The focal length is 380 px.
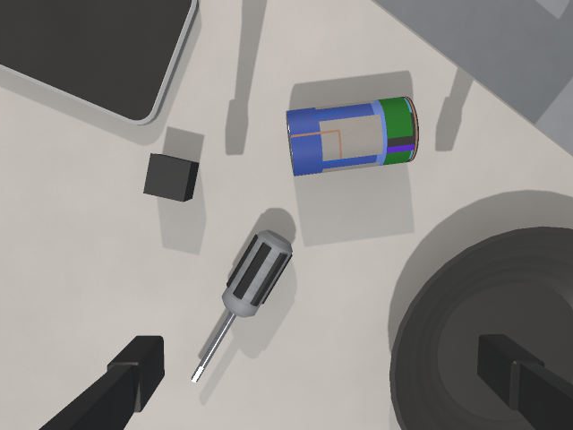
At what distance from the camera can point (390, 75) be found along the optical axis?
208mm

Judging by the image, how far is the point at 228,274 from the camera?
0.724 feet

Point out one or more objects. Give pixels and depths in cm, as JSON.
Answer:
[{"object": "screwdriver", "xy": [251, 284], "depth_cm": 19.9}, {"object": "battery", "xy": [352, 135], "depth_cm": 17.9}, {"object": "plate", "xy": [543, 311], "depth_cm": 22.3}, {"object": "block", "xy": [171, 177], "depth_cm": 19.3}]

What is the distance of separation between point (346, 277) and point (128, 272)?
0.125 m

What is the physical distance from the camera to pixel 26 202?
8.40 inches

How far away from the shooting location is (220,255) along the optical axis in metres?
0.219

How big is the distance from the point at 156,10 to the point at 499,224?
21.9 cm

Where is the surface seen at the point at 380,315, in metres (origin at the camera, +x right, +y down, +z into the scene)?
(0.056, 0.060, 0.226)

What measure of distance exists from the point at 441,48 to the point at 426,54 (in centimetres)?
90.6

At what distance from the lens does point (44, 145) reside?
0.210 metres

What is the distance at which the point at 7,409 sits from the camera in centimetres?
22.9

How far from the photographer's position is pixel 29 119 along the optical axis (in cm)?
20.8

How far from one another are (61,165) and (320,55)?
15.2cm

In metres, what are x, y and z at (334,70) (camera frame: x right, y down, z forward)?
(0.026, -0.078, 0.207)

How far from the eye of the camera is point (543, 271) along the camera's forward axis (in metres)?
0.216
